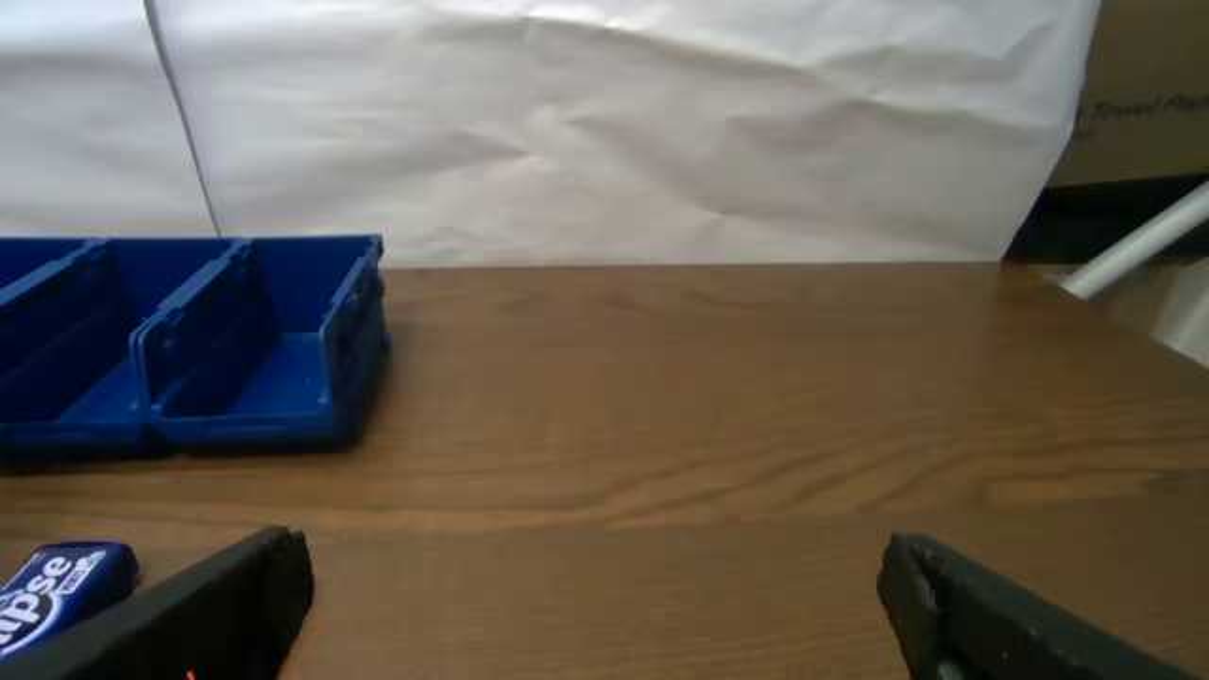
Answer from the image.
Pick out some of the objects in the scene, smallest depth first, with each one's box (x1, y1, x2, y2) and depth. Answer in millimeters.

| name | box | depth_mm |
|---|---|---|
| blue gum pack | [0, 542, 138, 659] | 257 |
| blue plastic bin | [0, 240, 230, 459] | 404 |
| blue plastic bin | [136, 236, 389, 444] | 468 |
| white paper sheet | [0, 0, 213, 236] | 516 |
| white paper sheet | [159, 0, 1098, 266] | 541 |
| brown cardboard box | [1050, 0, 1209, 185] | 650 |
| white tube | [1062, 181, 1209, 298] | 674 |

